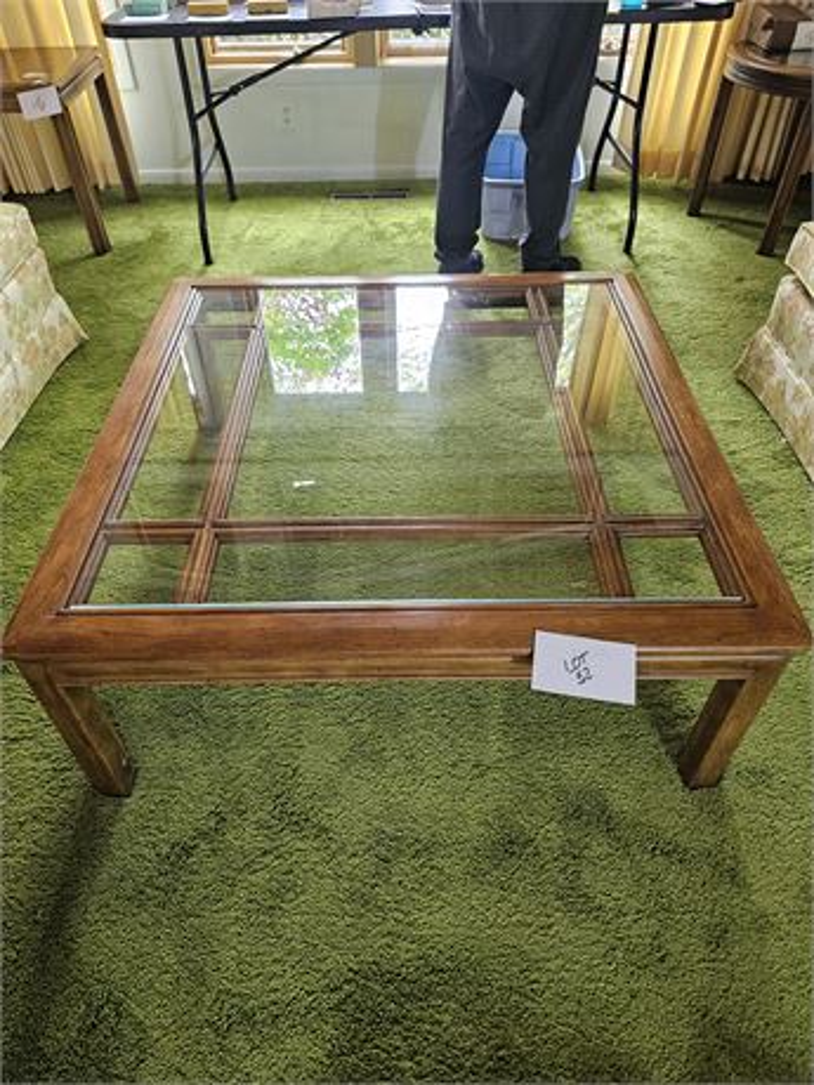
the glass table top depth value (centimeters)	183
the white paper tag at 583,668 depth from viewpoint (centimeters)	128
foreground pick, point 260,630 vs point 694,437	point 260,630
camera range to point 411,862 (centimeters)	146
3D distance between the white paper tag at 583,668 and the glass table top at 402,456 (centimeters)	68
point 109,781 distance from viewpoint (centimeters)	151
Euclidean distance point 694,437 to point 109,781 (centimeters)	100
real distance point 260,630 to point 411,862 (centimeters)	43
